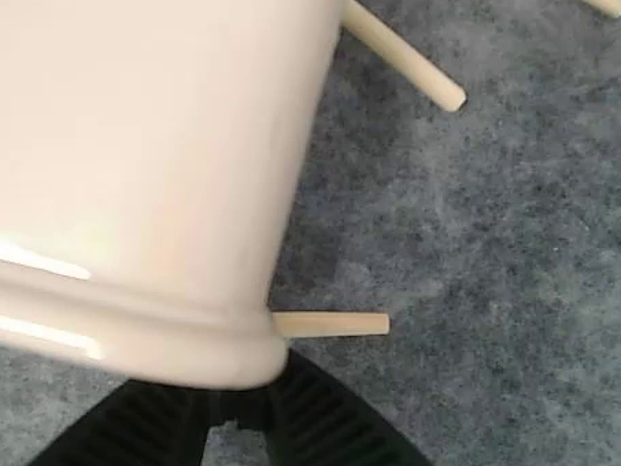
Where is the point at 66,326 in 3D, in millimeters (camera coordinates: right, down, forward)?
(-33, 13, 82)

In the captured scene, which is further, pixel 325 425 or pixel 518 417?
pixel 518 417

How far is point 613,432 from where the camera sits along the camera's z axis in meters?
0.139

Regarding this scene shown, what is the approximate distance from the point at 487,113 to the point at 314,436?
0.085 metres

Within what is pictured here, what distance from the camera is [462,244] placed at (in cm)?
13.9

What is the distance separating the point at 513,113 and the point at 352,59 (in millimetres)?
39

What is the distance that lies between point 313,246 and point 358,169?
20 mm

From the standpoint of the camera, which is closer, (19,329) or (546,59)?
(19,329)

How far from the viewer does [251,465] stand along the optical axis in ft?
0.417

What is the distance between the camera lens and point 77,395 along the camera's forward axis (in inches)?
4.89

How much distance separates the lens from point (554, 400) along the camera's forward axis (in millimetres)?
138

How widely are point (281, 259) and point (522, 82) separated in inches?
2.72

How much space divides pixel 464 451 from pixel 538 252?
0.154ft

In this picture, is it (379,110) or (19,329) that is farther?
(379,110)

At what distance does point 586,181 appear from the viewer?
0.475ft

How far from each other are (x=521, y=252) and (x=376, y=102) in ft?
0.154

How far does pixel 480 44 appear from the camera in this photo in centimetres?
14.5

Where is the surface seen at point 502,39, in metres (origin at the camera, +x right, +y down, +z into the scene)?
(0.044, -0.045, 0.146)

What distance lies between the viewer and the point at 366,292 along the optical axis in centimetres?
13.5

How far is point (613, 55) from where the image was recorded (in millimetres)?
149

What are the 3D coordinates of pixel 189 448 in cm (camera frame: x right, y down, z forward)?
(-1.9, 3.5, 9.8)
